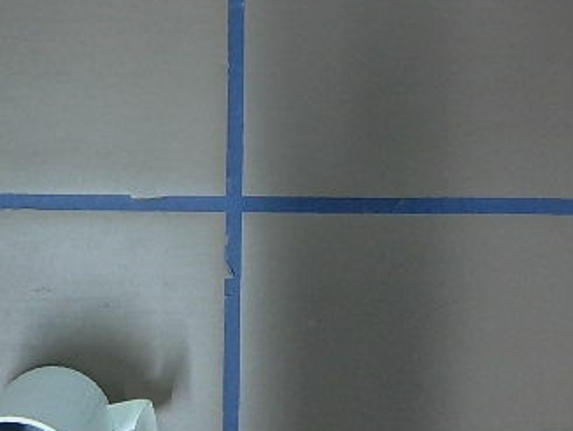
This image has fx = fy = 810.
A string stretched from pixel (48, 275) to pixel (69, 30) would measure 15.2 centimetres.
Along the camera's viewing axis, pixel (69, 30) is 48.0 centimetres out.
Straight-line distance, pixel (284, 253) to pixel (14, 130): 18.3 centimetres.
